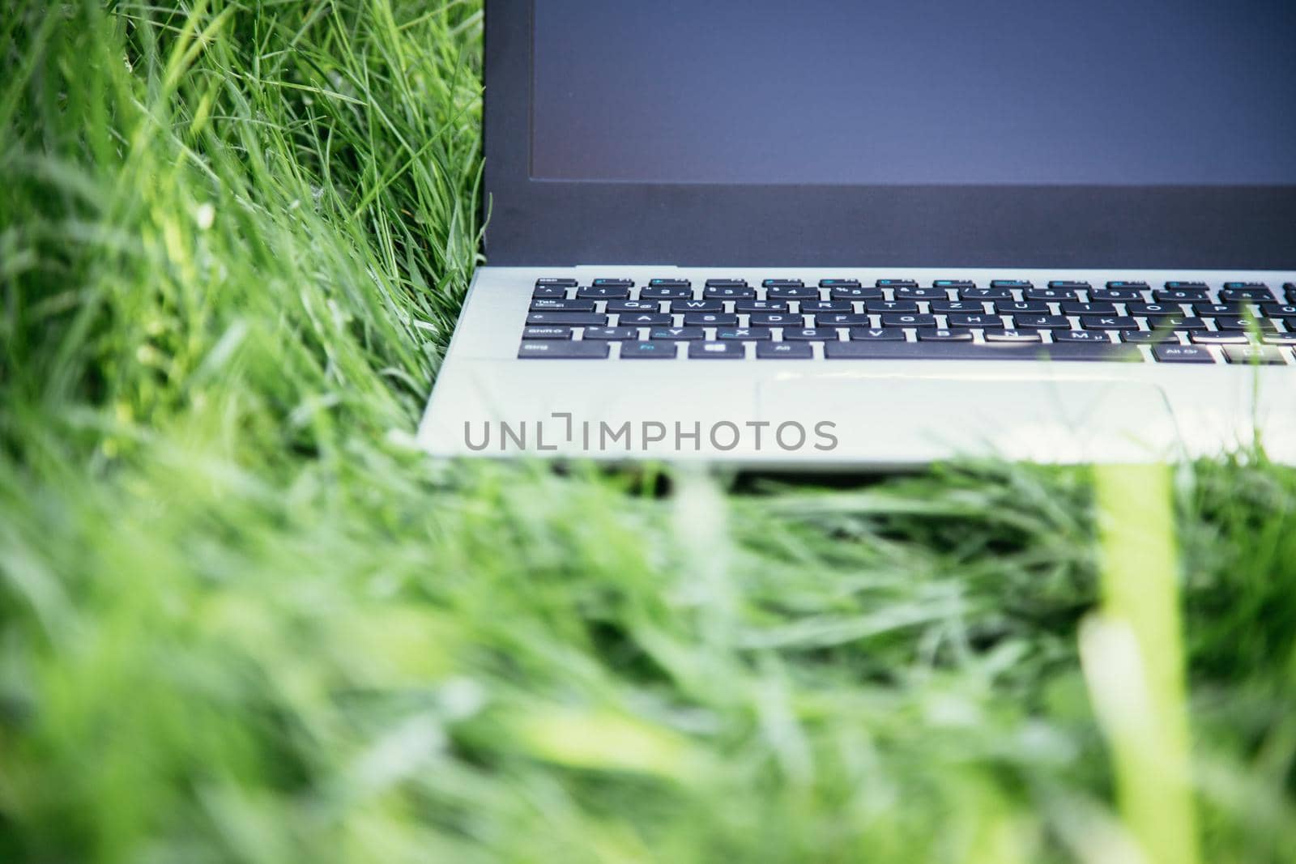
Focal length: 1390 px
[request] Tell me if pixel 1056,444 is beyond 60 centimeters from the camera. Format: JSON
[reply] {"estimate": false}
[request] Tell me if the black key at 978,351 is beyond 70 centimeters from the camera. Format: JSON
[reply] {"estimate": false}
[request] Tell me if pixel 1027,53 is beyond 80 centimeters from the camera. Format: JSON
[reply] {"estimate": false}
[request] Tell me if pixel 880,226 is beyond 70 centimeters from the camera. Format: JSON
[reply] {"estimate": false}
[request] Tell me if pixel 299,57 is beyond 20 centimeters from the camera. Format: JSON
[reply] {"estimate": true}
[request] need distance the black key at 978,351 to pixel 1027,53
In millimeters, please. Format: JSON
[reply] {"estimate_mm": 108}
